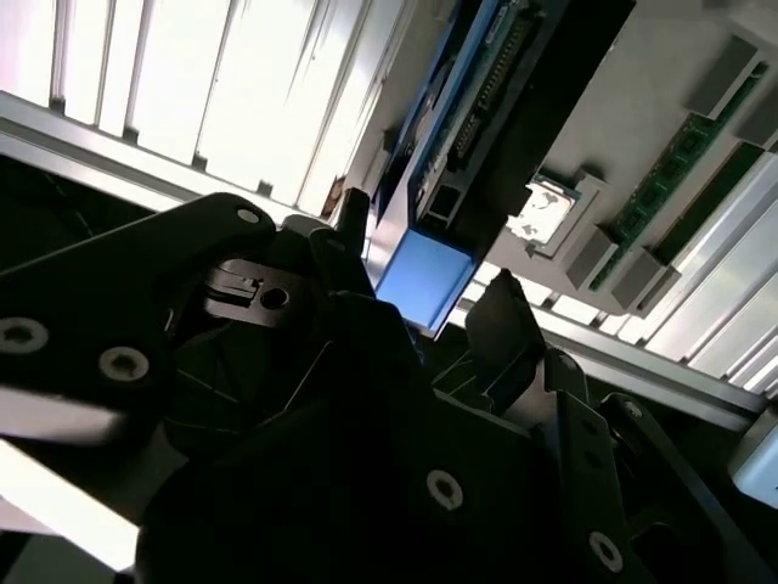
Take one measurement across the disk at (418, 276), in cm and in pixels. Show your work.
Physical span ≈ 2.0 cm
Edges: (391, 261), (453, 296)
Span in the image = √((453 - 391)² + (296 - 261)²) = 71 px
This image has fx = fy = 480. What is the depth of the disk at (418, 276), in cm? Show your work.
Distance from the camera = focal length · physical span / span in the image = 480 · 2.0 / 71 = 13.5 cm
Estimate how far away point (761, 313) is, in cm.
33.0
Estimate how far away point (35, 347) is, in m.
0.059
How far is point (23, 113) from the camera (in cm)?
26.4
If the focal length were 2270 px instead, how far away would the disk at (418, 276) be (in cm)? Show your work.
Distance from the camera = focal length · physical span / span in the image = 2270 · 2.0 / 71 = 63.9 cm
